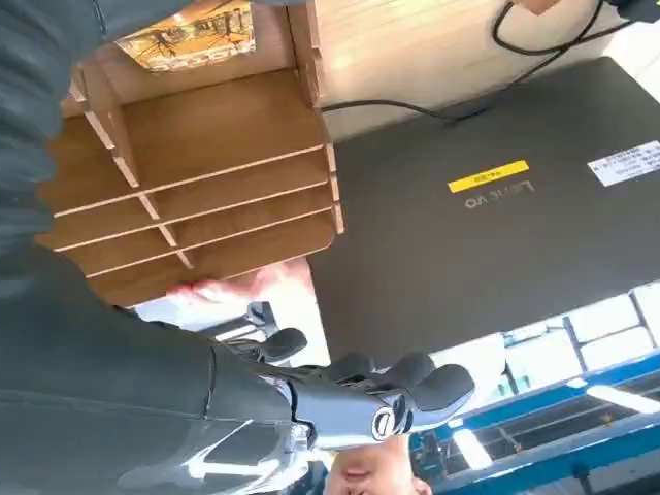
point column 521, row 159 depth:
421 mm
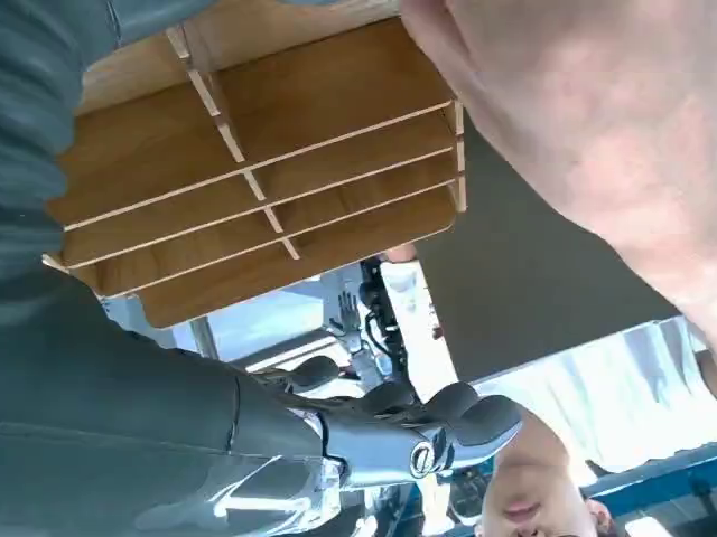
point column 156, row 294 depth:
314 mm
